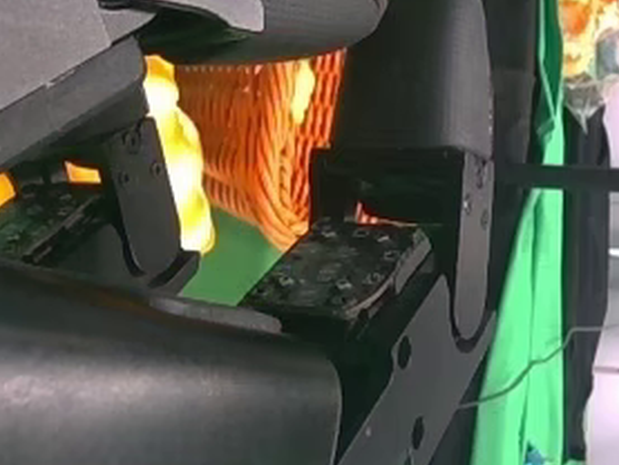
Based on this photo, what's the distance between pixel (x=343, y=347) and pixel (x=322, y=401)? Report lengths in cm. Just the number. 2.9
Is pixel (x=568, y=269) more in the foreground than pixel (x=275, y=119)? no
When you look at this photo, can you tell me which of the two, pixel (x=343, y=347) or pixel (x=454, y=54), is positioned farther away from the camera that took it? pixel (x=454, y=54)
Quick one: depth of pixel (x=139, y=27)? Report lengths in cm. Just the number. 11.2
